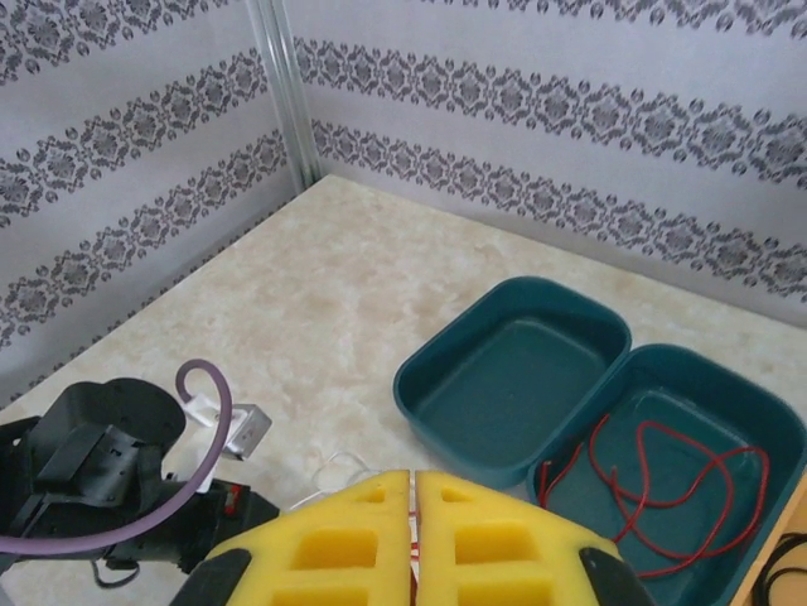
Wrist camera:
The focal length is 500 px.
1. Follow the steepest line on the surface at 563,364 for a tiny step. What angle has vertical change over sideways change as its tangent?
approx. 1 deg
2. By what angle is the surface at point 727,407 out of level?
approx. 82 deg
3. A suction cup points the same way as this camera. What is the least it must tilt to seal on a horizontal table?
approx. 45 deg
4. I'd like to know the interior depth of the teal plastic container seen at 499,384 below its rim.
approx. 0.064 m
